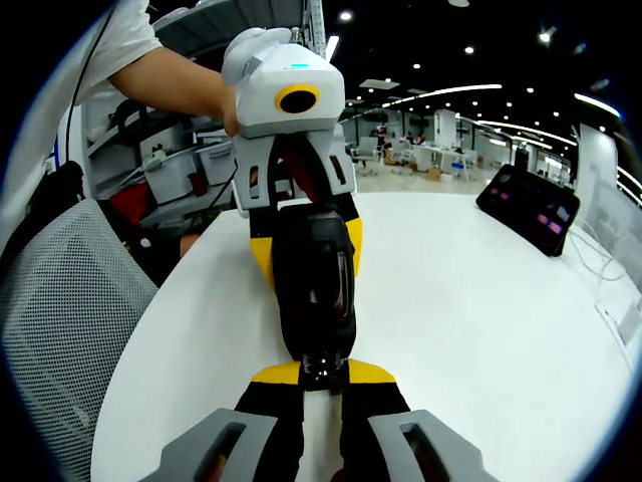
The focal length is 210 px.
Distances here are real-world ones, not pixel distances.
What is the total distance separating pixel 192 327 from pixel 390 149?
5.59 m

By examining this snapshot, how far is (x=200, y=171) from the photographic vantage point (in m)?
0.98

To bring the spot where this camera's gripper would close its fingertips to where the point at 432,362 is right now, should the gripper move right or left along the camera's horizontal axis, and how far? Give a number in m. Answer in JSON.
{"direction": "right", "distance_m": 0.071}

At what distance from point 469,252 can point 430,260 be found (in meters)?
0.07

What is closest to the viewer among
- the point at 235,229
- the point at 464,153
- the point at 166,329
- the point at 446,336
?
the point at 446,336

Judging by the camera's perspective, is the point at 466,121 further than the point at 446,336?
Yes

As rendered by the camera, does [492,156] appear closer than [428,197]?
No

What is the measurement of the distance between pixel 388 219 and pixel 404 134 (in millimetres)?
6193

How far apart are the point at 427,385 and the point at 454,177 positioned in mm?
4793

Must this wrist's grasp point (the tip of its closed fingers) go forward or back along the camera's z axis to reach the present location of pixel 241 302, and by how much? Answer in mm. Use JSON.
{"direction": "forward", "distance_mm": 67}

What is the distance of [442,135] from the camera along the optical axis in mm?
4358

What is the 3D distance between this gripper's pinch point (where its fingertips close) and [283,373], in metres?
0.05

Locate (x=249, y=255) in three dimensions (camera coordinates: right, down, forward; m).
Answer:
(-0.100, 0.001, 0.272)

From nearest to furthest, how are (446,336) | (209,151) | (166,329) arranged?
(446,336) → (166,329) → (209,151)

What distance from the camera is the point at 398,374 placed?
11.8 centimetres

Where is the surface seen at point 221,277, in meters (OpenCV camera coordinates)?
(-0.122, 0.027, 0.231)

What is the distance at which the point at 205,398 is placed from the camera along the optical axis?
10.4 centimetres

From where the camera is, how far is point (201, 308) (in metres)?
0.18

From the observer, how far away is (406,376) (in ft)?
0.38

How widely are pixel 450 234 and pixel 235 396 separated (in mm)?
322

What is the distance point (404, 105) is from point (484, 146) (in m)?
2.52

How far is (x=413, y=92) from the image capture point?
4.21 meters

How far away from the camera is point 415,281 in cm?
19.6

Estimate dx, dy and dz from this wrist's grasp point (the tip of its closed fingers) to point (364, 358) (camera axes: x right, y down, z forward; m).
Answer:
(0.024, 0.011, 0.008)

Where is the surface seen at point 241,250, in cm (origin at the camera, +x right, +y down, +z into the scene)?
(-11.7, -0.6, 28.4)

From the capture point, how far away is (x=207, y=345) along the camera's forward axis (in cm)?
14.5

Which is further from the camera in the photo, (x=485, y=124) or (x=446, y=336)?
(x=485, y=124)
